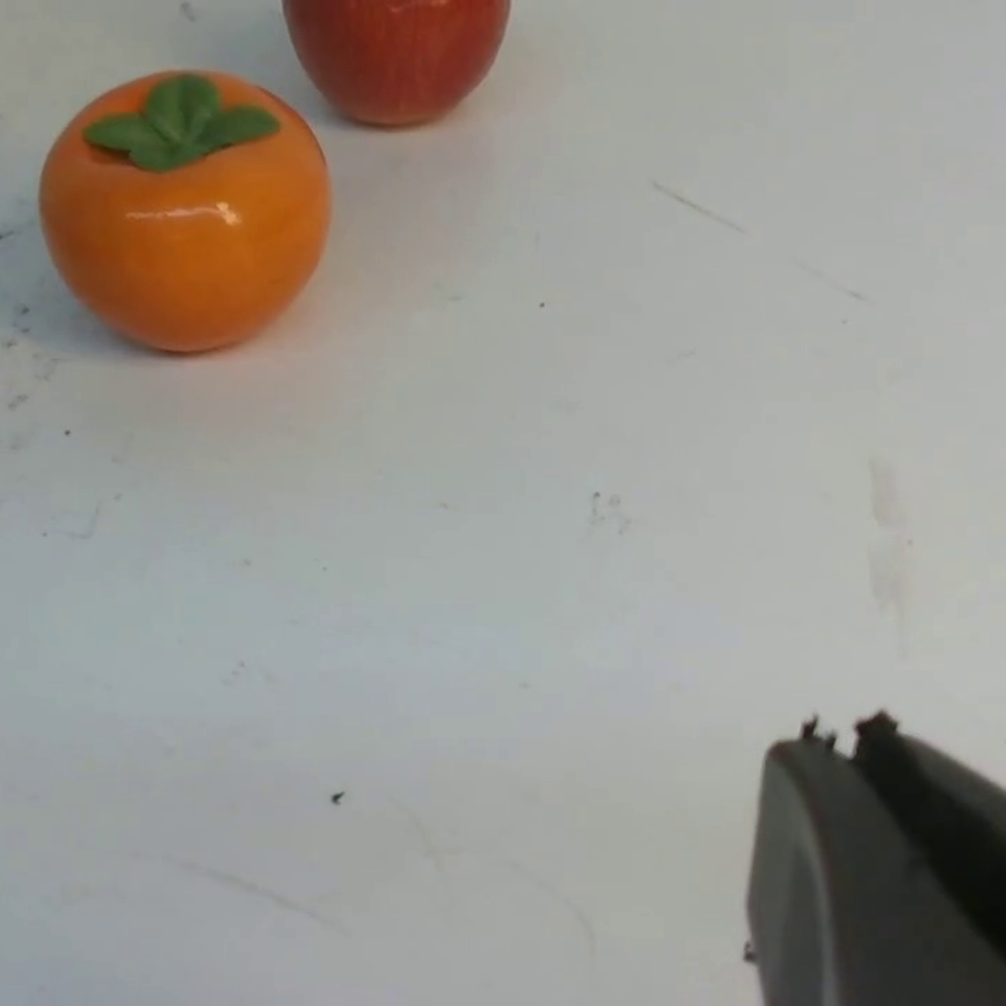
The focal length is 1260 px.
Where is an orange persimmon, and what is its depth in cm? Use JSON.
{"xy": [185, 176], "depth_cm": 33.0}
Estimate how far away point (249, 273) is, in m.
0.340
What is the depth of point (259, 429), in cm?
34.5
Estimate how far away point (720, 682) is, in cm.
27.6
